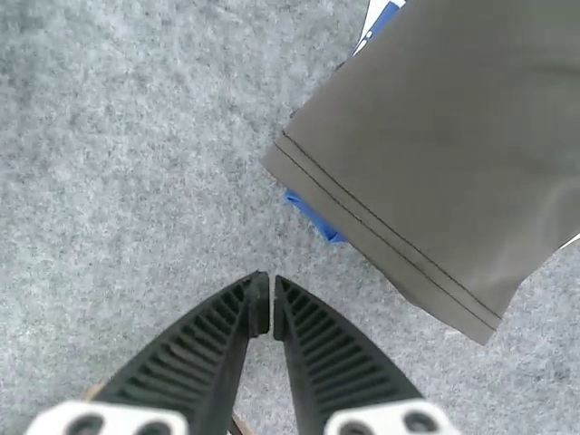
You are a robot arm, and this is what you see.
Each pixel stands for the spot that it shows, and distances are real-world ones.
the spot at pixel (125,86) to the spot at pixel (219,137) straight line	59 millimeters
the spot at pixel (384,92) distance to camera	196 millimeters
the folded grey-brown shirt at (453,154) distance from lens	202 millimeters
